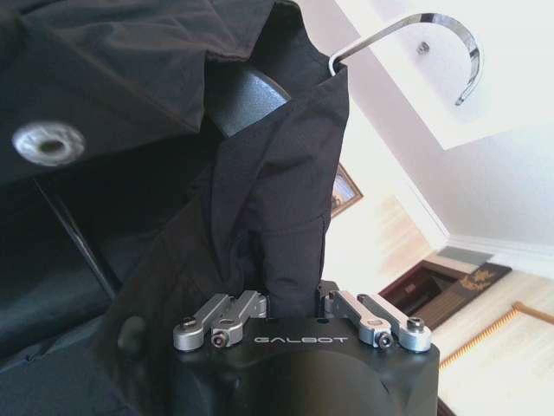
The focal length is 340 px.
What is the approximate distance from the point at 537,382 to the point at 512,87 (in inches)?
63.23

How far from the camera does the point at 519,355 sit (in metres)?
1.842

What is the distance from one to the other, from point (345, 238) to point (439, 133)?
1.475m

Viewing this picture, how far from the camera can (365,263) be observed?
3.742 metres

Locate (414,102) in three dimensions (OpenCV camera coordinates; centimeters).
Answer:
(114.8, -87.4, 273.9)

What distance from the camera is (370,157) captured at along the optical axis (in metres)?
3.742

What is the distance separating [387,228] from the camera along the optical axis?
3748 mm

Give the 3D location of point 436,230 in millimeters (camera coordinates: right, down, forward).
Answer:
(1823, 230, 3755)

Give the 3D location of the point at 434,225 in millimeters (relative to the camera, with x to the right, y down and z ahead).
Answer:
(1794, 172, 3755)

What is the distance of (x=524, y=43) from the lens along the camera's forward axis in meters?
1.747

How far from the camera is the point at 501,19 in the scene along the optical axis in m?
1.773

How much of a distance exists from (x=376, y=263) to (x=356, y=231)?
0.417 meters

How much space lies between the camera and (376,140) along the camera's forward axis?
147.31 inches

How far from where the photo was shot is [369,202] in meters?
3.743

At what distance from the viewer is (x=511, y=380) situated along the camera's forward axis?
1.749 metres
